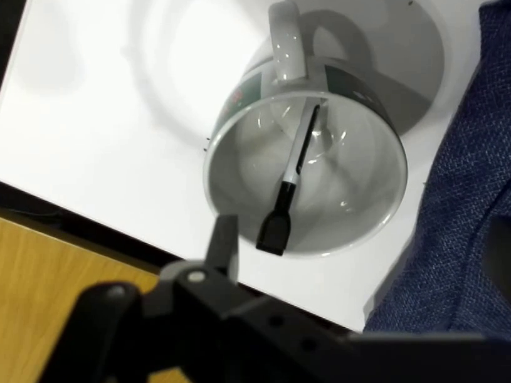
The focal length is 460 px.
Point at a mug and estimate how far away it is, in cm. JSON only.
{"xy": [349, 194], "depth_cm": 31.3}
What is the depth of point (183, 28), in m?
0.303
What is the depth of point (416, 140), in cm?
35.2
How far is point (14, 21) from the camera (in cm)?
102.8
